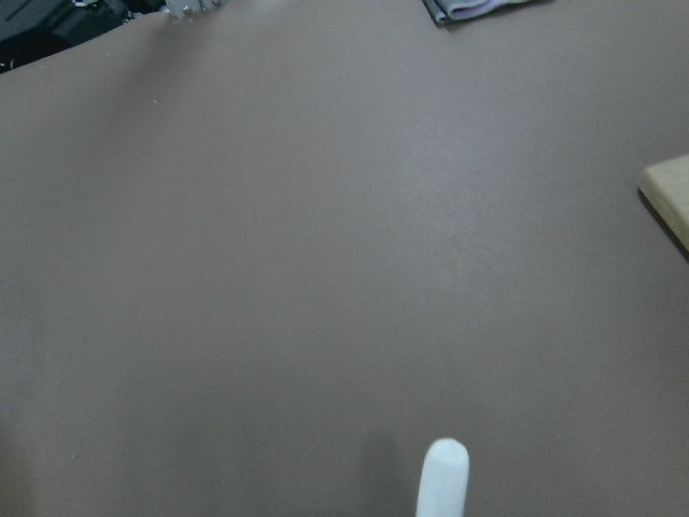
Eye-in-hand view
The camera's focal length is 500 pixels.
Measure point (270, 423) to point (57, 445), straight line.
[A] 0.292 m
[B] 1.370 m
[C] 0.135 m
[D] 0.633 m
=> [C] 0.135 m
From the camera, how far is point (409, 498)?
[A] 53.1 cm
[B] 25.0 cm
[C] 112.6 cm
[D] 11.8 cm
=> [B] 25.0 cm
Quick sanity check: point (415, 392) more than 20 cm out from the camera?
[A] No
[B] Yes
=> [B] Yes
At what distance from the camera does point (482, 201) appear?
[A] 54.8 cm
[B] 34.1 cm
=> [B] 34.1 cm
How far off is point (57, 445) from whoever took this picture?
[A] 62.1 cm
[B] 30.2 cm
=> [B] 30.2 cm
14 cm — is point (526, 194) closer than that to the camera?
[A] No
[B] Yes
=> [A] No
